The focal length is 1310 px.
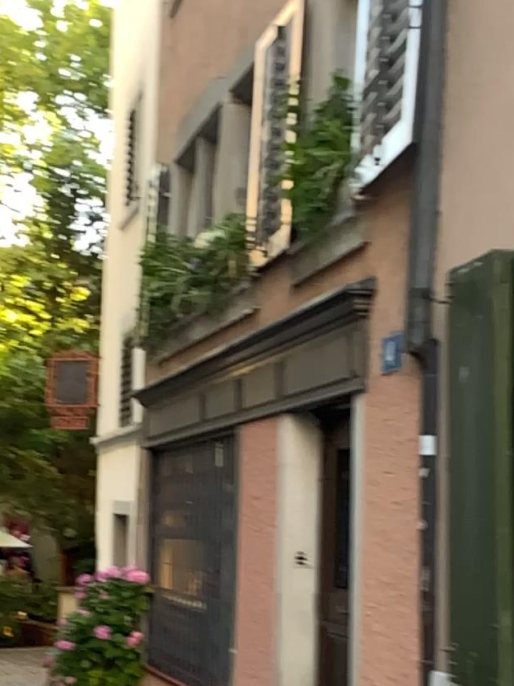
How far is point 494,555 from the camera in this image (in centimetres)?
455

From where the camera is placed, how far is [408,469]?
4981mm

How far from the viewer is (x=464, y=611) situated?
466 centimetres

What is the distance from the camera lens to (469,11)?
196 inches
